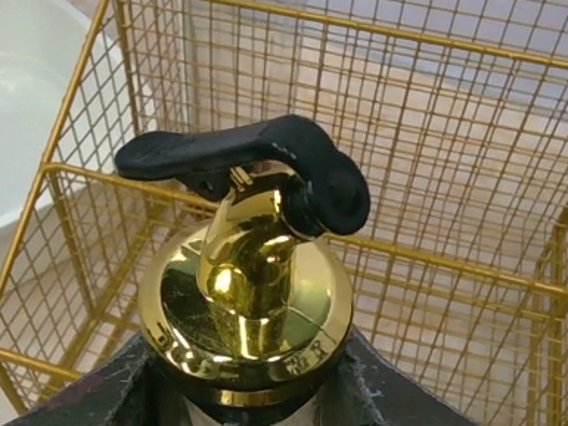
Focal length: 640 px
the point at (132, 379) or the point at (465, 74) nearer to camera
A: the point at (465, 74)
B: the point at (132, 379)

B

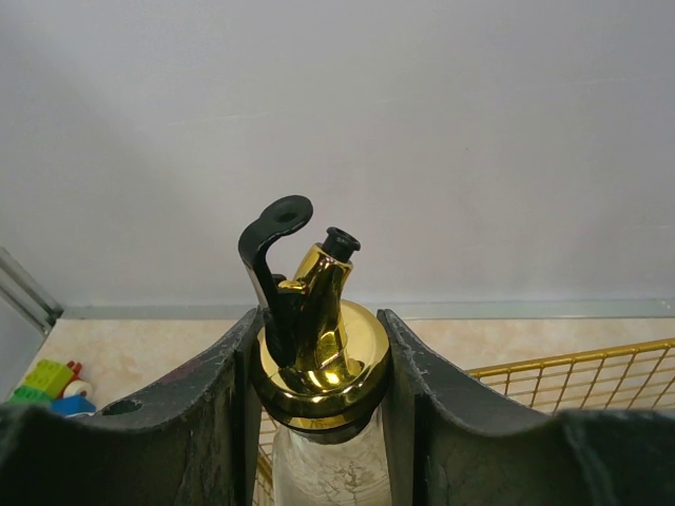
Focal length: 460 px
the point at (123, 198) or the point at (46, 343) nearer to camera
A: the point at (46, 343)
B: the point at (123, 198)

B

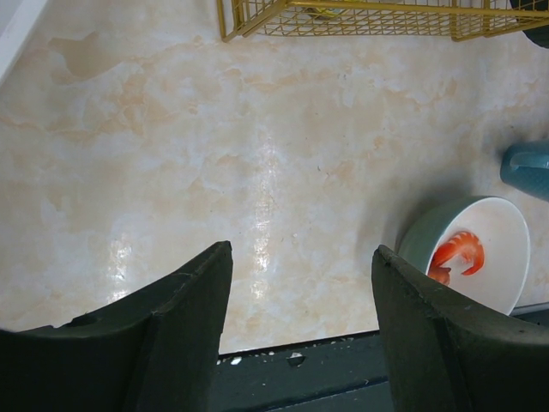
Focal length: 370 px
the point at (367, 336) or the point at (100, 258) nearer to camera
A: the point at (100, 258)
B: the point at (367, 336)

A

